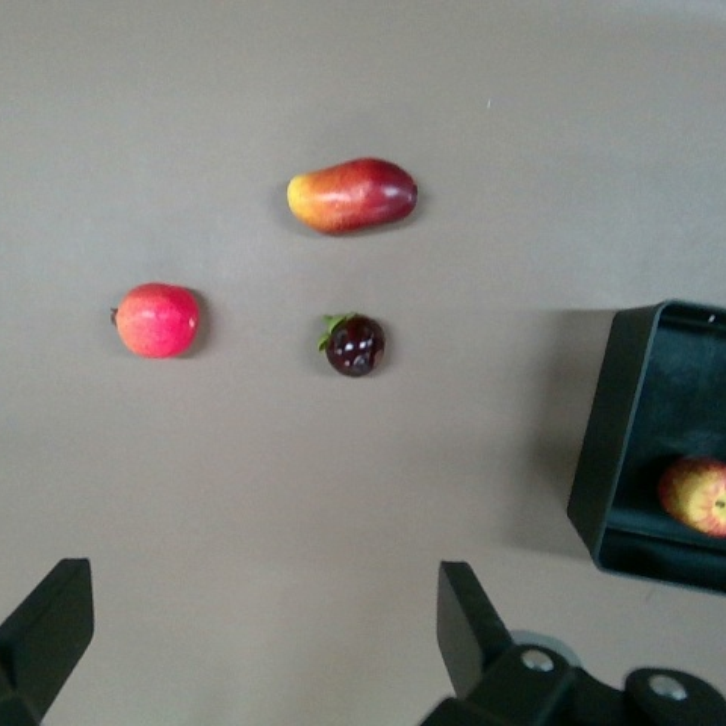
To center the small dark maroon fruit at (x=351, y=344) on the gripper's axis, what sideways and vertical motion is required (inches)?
2 inches right, 2 inches up
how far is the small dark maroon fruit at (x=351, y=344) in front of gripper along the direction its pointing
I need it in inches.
Around 16 inches
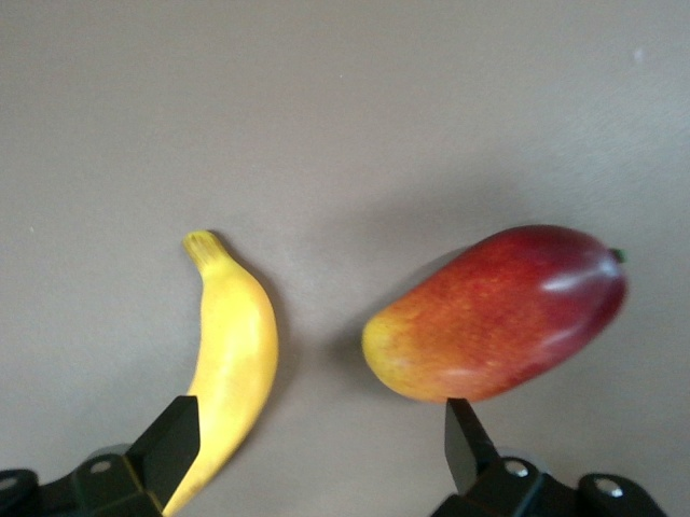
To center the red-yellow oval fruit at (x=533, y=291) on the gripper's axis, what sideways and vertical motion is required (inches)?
3 inches right, 2 inches up
